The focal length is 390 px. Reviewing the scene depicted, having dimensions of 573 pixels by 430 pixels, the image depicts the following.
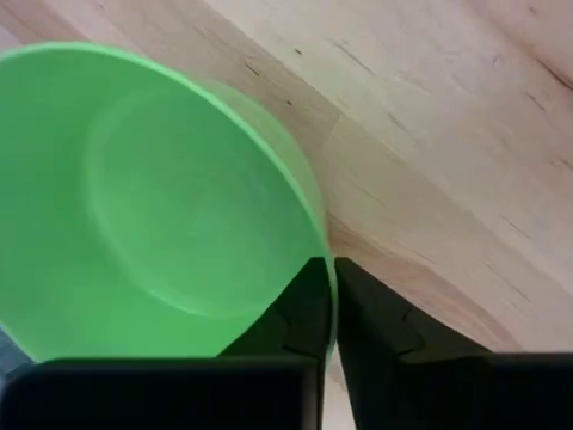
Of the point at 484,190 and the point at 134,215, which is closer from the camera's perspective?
the point at 484,190

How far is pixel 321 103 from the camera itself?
4.81 inches

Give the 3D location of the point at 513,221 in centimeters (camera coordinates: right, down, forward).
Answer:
(6.3, 0.2, 10.6)

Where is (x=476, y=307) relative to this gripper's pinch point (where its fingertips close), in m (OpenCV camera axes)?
(0.046, 0.011, 0.013)

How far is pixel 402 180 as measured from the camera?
4.65 inches

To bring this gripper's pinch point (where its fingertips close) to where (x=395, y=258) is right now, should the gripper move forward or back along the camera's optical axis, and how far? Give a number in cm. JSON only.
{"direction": "forward", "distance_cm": 2.1}

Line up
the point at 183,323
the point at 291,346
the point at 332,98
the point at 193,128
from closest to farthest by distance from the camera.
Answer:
the point at 291,346 → the point at 332,98 → the point at 193,128 → the point at 183,323

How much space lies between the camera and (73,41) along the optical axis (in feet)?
0.562

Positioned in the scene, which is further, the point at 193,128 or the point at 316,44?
the point at 193,128

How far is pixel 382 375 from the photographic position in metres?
0.066

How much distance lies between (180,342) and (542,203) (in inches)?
5.21

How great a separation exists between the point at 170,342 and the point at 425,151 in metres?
0.117

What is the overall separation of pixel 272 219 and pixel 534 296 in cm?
8.7

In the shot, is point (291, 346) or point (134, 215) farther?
point (134, 215)

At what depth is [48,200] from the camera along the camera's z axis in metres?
0.146

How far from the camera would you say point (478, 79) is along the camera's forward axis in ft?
0.320

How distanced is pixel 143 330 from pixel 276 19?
0.124 meters

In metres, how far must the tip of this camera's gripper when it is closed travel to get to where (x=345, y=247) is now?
0.031

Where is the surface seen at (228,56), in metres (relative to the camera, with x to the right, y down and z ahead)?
(-0.020, -0.054, 0.133)

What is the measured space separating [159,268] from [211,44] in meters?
0.091

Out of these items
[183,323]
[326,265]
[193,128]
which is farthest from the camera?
[183,323]

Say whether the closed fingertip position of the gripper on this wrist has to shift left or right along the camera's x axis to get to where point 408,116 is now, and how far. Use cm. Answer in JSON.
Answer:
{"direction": "right", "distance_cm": 2.1}

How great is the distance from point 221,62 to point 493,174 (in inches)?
3.73

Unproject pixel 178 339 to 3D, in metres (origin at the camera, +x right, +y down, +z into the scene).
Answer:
(-0.042, 0.049, 0.155)

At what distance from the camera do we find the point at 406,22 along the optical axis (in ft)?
0.330

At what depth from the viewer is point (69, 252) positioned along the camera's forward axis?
153 mm

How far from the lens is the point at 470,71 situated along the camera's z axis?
0.320 feet
